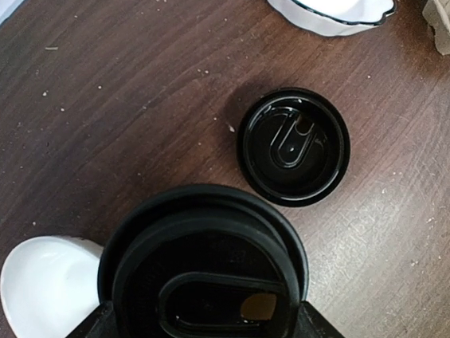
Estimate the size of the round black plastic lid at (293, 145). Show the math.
True size ≈ 8.8 cm
Opposite edges: (293, 88), (293, 206)
Apparent size = 206 − 88 = 118 px
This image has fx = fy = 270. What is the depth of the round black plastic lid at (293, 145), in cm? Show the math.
Depth = focal length × true size ÷ apparent size = 270 × 8.8 ÷ 118 = 20.1 cm
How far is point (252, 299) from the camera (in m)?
0.09
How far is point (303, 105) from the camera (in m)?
0.19
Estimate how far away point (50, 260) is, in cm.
17.8
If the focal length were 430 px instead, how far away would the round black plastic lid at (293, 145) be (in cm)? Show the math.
Depth = focal length × true size ÷ apparent size = 430 × 8.8 ÷ 118 = 32.1 cm
